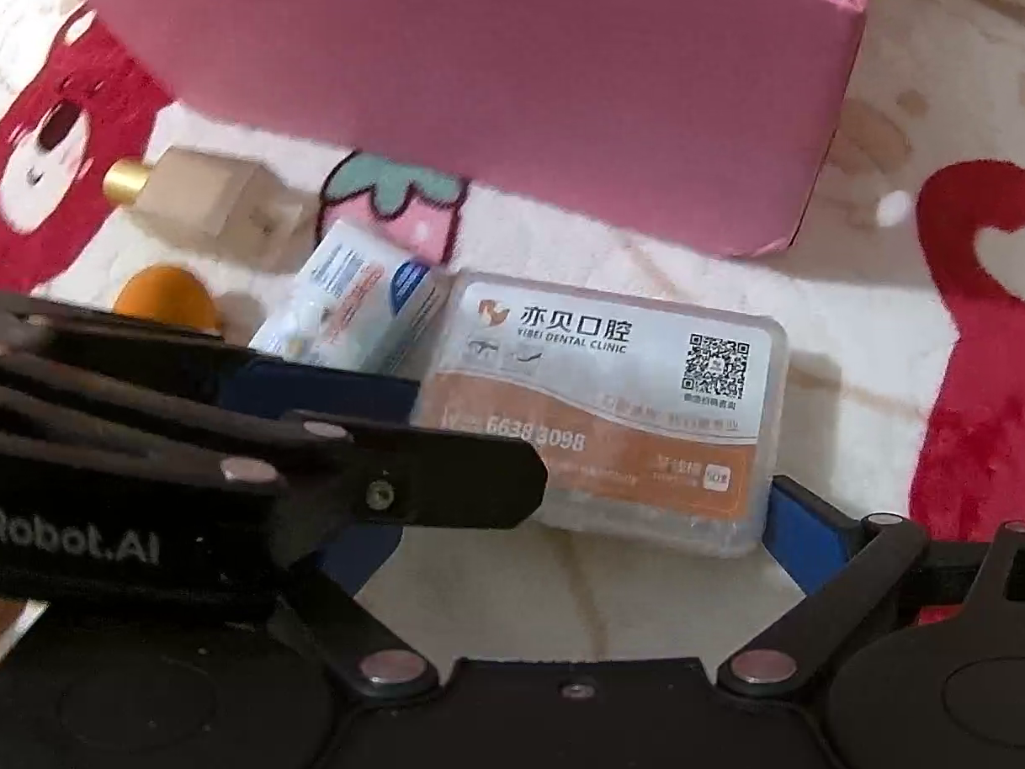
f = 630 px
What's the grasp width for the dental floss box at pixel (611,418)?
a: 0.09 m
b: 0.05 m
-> b
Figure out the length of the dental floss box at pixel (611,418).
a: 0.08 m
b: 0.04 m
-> a
